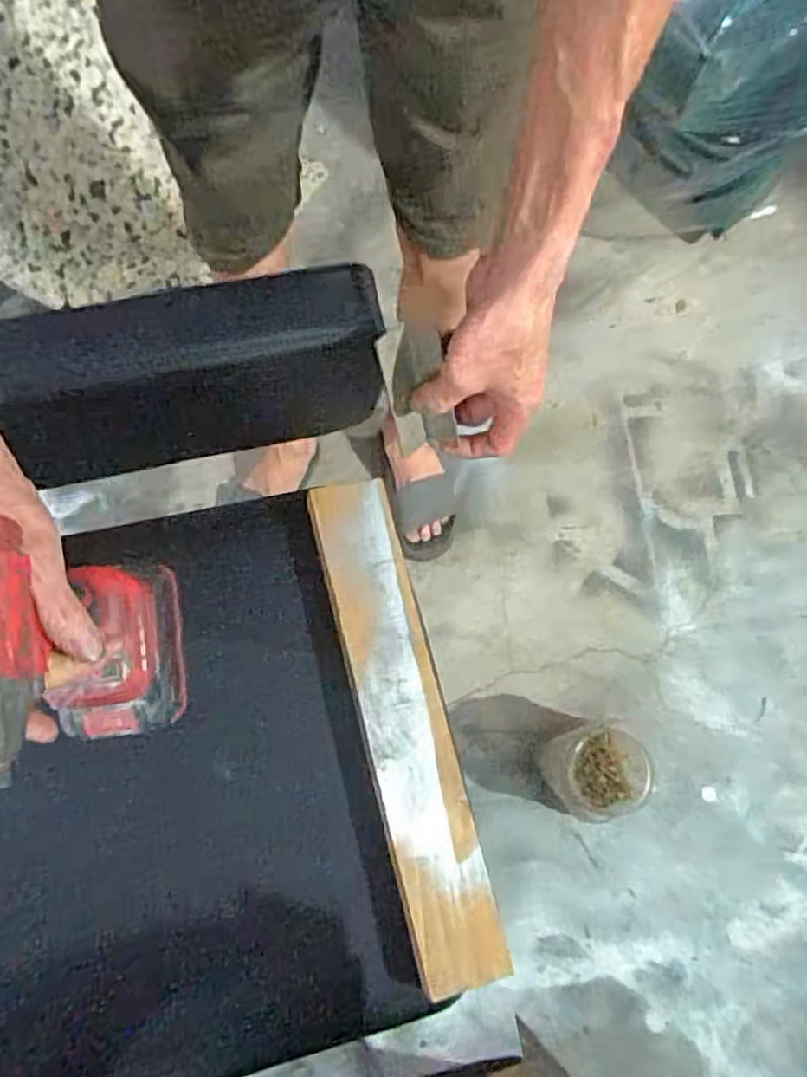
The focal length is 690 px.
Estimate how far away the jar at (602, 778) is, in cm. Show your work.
Edge pixels: (539, 771), (653, 771)
Actual size ≈ 16.3 cm
Apparent size = 653 - 539 = 114 px
Depth = focal length * actual size / apparent size = 690 * 16.3 / 114 = 98.7 cm
